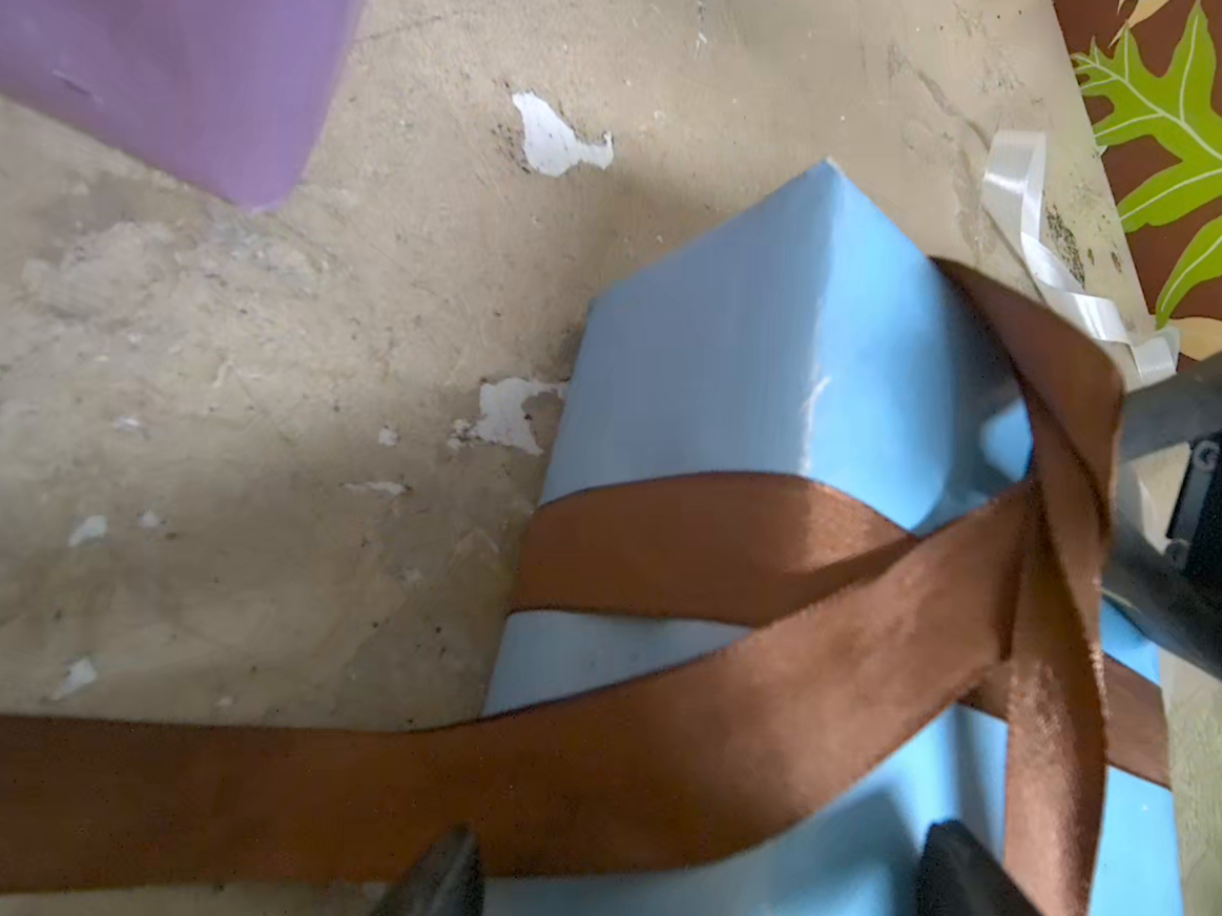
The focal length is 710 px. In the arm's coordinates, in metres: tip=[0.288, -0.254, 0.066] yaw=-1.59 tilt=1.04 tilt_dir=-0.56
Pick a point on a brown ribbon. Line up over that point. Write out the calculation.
Brown ribbon: at (24, 803)
Spot straight below the gripper: (710, 866)
Error right in the image ≈ -0.071 m
Error up in the image ≈ 0.008 m
Image right, in the arm's axes = (cos(yaw), sin(yaw)) = (cos(-1.59), sin(-1.59)) = (-0.019, -1.000)
Image up, in the arm's axes = (-sin(yaw), cos(yaw)) = (1.000, -0.019)
Move = error right × image right + error up × image up = -0.071 × (-0.019, -1.000) + 0.008 × (1.000, -0.019) = (0.009, 0.071) m
Goal = tip + move = (0.288, -0.254) + (0.009, 0.071) = (0.297, -0.183) m
Distance to move = √(0.009² + 0.071²) = 0.072 m
Lined up before the move (within 0.02 m)? 0.072 ≥ 0.02, so no
